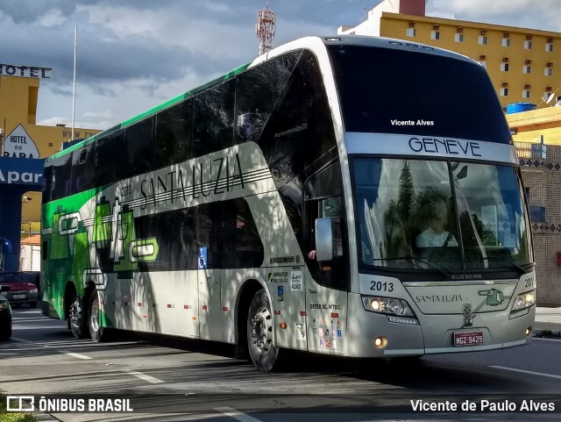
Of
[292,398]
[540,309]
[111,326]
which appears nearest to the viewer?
[292,398]

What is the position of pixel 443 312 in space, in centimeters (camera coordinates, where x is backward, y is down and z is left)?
(-1018, 114, -183)

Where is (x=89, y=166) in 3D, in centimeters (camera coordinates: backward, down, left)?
(-1964, -97, 414)

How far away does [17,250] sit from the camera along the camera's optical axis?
4597 cm

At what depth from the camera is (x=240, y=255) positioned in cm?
1280

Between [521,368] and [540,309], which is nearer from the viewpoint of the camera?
[521,368]

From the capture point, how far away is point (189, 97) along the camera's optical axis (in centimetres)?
1497

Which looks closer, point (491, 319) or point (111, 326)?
point (491, 319)

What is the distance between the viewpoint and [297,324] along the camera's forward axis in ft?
36.8

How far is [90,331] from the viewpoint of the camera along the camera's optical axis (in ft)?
64.5

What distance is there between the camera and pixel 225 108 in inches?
533

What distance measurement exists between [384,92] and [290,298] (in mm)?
2811

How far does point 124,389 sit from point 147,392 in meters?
0.39

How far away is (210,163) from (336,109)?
3.76 metres

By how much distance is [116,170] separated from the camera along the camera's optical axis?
1808 centimetres

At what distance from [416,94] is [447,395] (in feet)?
11.7

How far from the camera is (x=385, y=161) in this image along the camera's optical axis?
1043 centimetres

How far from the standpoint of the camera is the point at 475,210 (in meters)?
10.7

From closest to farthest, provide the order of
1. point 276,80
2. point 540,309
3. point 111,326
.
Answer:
1. point 276,80
2. point 111,326
3. point 540,309

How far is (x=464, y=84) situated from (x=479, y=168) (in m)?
1.17

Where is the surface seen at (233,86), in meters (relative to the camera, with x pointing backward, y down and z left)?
(-13.35, -1.84, 0.69)

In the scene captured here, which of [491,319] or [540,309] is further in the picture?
[540,309]

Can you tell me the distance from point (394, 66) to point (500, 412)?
14.5ft
